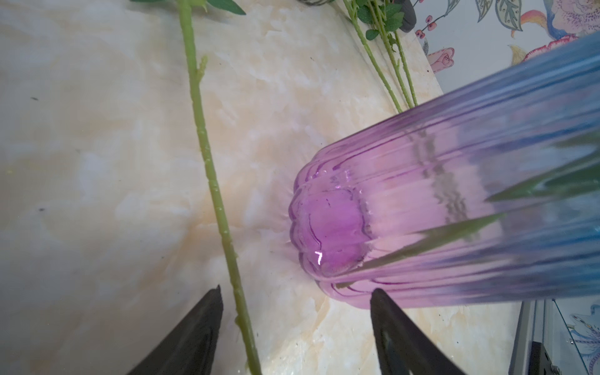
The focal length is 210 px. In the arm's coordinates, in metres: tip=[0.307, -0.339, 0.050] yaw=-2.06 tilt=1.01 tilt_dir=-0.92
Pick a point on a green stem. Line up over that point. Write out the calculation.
Green stem: at (211, 181)
Going straight down, the gripper lands at: (262, 296)
Offset right in the picture: about -0.039 m
Offset up in the picture: about 0.060 m
Picture right, in the arm's axes = (cos(yaw), sin(yaw)) = (cos(-2.06), sin(-2.06)) = (-0.470, -0.883)
Picture up, in the arm's axes = (-sin(yaw), cos(yaw)) = (0.883, -0.470)
Move = offset right * picture right + offset up * picture up = -0.039 * (-0.470, -0.883) + 0.060 * (0.883, -0.470) = (0.071, 0.006) m
New position = tip + move = (0.307, -0.339) + (0.071, 0.006) = (0.378, -0.333) m
Length of the move = sqrt(0.071^2 + 0.006^2) = 0.071 m
Already lined up (within 0.02 m)? 0.071 >= 0.02, so no
